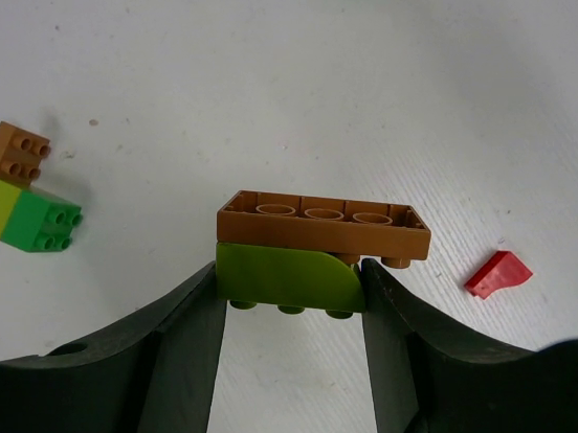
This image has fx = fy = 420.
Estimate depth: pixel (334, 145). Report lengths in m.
0.262 meters or so.

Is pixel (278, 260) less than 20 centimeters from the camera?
yes

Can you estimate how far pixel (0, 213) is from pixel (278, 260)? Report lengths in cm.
Around 20.0 centimeters.

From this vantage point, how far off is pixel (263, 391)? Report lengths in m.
Its depth is about 0.255 meters.

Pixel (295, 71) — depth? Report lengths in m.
0.267 meters or so.

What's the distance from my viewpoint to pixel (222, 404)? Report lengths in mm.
The depth is 257 millimeters.

